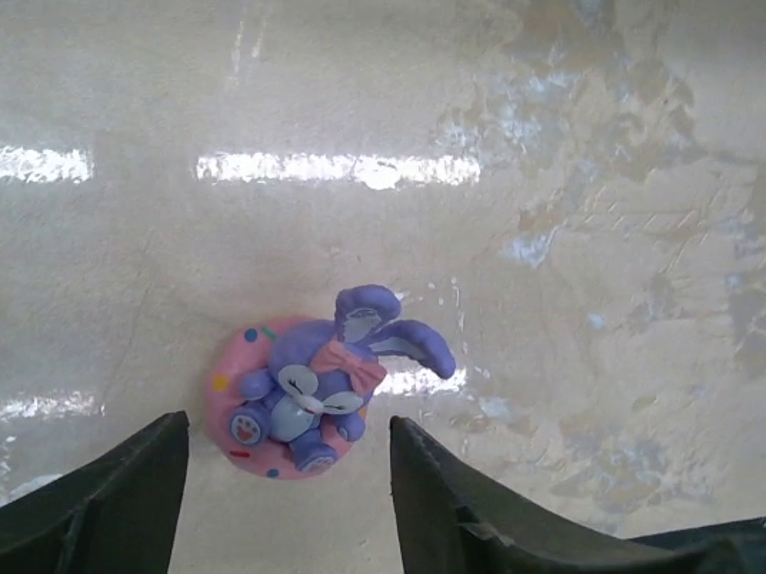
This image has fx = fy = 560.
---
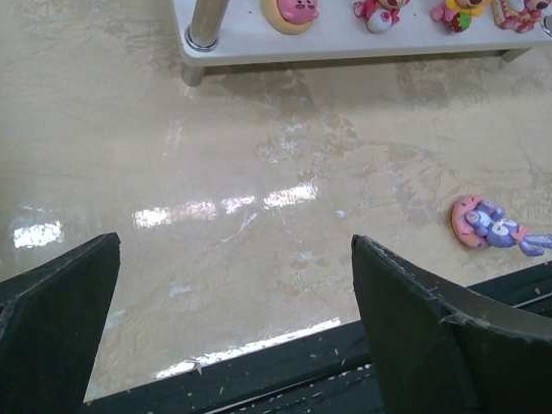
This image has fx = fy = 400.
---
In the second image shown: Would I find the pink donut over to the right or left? right
